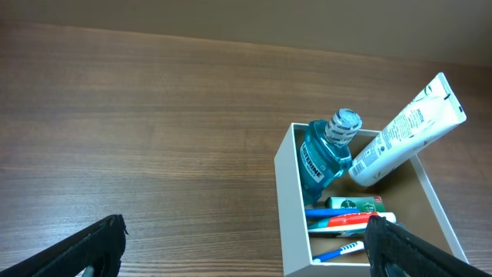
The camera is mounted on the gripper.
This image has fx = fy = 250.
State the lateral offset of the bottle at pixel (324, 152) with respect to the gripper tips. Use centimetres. Estimate: 9 centimetres right.
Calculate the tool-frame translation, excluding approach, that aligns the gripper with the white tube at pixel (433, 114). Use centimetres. Go 21 centimetres right and 3 centimetres down.
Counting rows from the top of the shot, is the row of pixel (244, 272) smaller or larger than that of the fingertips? The row number is larger for pixel (244, 272).
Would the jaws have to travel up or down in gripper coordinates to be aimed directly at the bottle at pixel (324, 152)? Shift down.
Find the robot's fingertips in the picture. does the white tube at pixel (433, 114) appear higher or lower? In the picture, the white tube at pixel (433, 114) appears higher than the robot's fingertips.
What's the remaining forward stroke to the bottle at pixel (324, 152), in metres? I'd say 0.19 metres.
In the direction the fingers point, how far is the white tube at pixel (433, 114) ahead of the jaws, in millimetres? Approx. 197 millimetres.
